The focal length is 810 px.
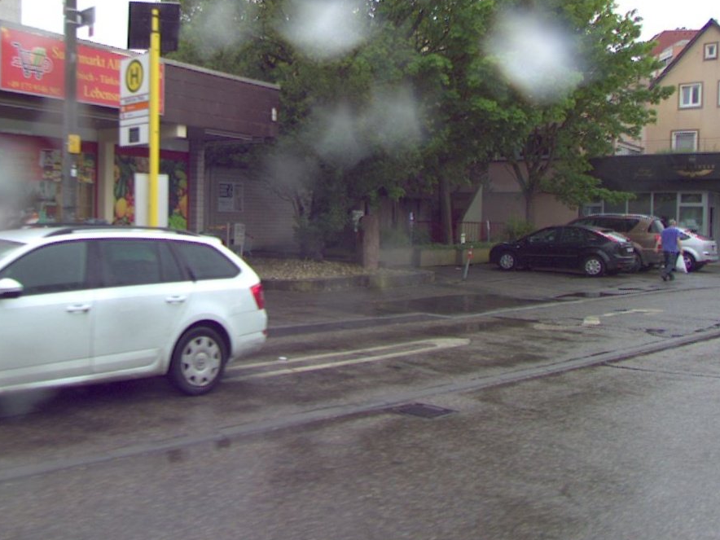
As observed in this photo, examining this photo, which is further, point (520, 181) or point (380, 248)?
point (520, 181)

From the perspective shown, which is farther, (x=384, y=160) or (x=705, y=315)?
(x=384, y=160)

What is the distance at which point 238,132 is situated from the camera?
1623 cm

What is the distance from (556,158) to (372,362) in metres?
25.4

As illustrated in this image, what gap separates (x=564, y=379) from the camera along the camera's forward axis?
9337 mm

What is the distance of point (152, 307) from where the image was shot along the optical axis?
6.80 metres

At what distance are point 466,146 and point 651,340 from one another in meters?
16.6

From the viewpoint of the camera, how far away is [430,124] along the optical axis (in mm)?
21995

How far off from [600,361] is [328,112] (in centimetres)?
863

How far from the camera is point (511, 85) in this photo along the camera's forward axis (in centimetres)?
2128

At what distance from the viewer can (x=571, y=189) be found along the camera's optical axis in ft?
125

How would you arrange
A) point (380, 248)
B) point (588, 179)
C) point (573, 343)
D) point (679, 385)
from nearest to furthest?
point (679, 385) → point (573, 343) → point (380, 248) → point (588, 179)

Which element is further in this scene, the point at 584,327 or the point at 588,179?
the point at 588,179

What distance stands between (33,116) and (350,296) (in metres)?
6.68

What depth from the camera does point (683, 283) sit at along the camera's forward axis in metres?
23.5

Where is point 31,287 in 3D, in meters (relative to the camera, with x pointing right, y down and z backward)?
(-2.60, 0.15, -6.10)

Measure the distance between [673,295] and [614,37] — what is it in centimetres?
1692

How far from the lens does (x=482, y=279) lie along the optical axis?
2134 cm

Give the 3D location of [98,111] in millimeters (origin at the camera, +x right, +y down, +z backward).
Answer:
(-4308, -2541, -12825)

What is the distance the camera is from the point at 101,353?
6.41m

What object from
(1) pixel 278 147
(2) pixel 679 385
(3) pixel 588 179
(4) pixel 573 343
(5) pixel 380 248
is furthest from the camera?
(3) pixel 588 179

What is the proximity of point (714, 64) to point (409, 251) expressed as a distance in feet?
106

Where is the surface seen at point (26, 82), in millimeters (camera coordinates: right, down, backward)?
(-4854, -2643, -11119)
